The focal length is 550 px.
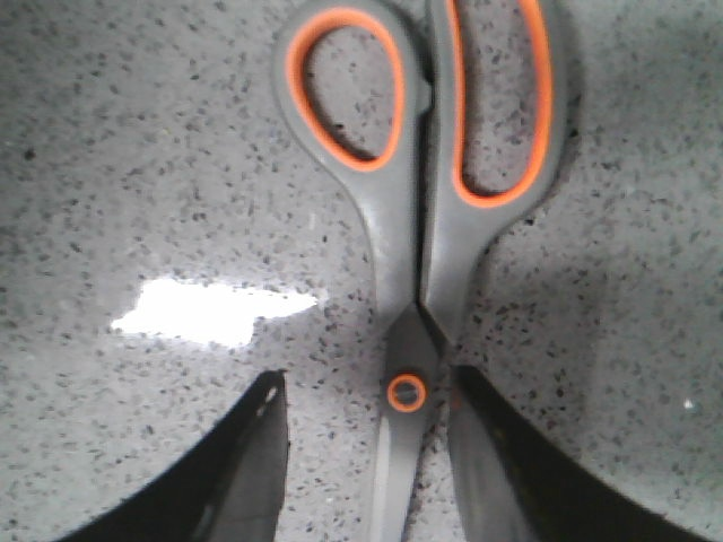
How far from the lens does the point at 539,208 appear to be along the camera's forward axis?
6.21 inches

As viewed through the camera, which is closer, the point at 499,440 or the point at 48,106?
the point at 499,440

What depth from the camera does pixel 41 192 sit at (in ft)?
0.55

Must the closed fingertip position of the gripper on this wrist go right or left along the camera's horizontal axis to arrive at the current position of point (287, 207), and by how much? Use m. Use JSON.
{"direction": "left", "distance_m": 0.024}

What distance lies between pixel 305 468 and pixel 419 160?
0.10 meters

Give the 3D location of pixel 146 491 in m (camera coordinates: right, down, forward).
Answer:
(-0.029, 0.031, 0.074)

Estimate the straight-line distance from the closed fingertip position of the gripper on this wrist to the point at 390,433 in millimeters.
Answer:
46

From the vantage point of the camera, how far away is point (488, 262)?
0.16 metres

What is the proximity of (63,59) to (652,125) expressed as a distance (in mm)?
170

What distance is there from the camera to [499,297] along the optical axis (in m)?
0.16

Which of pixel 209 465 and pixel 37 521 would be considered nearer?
pixel 209 465

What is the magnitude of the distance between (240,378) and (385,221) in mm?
66

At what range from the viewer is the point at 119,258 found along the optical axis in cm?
16.8

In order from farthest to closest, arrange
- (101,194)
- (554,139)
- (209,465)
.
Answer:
(101,194) → (554,139) → (209,465)

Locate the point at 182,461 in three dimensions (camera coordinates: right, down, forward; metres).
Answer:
(-0.027, 0.029, 0.081)

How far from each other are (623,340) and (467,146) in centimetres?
7.1

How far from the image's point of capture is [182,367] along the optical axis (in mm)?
169

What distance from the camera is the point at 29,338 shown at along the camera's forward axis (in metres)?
0.17

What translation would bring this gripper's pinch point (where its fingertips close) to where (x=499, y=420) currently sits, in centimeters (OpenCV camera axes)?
(2.1, -0.6, -2.7)

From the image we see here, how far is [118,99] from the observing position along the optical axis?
6.47 inches

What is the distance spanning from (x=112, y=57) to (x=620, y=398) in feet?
0.58

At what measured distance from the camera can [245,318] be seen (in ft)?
0.55

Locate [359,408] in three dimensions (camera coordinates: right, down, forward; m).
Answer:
(-0.002, 0.045, 0.166)

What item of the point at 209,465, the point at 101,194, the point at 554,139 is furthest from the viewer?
the point at 101,194

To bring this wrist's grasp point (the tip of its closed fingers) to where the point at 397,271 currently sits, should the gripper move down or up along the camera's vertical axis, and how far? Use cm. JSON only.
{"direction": "up", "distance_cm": 2.8}

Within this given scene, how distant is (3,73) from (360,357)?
0.14m

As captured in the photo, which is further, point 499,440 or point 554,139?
point 554,139
